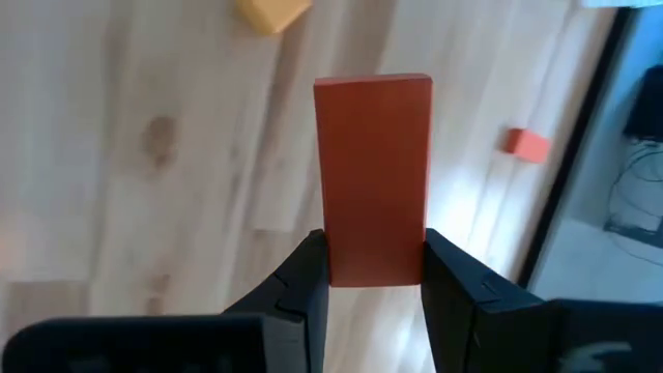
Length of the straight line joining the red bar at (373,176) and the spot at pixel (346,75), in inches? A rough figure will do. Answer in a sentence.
I'd say 8 inches.

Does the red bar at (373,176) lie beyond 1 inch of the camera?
yes

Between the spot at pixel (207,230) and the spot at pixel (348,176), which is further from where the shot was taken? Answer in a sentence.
I think the spot at pixel (207,230).

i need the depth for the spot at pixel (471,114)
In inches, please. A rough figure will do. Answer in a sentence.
It's roughly 14 inches from the lens.

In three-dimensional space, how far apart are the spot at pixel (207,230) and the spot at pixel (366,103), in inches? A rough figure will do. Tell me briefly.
Just about 8 inches.

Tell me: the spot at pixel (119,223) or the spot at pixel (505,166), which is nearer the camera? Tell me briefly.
The spot at pixel (119,223), by the look of it.

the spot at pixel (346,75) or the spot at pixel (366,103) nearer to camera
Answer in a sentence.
The spot at pixel (366,103) is nearer.

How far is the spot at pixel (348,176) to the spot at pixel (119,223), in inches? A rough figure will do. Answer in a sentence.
I get 8 inches.

